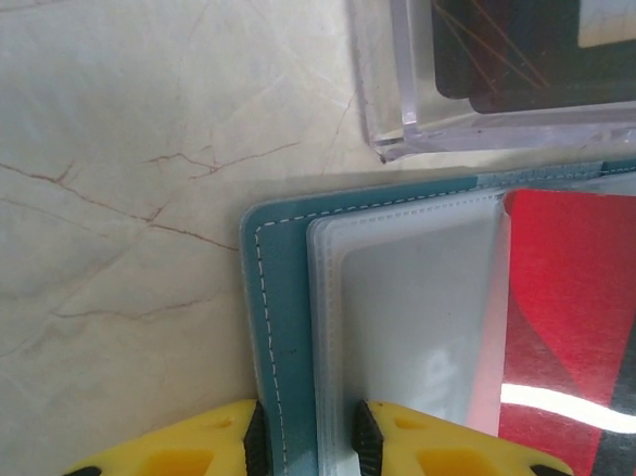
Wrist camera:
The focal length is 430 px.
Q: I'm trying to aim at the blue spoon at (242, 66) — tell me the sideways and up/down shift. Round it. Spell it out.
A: No blue spoon in this image.
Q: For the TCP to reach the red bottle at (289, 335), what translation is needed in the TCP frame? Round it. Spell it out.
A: Red bottle not found.
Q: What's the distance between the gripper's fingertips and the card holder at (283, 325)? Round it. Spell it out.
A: One inch.
